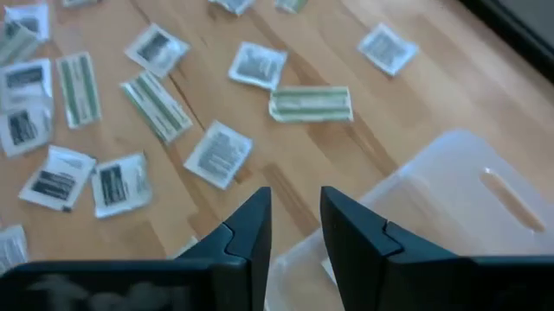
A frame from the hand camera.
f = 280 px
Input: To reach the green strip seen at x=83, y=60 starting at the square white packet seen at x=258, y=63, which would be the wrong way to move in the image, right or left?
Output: right
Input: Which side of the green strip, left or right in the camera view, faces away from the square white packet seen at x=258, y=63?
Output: left
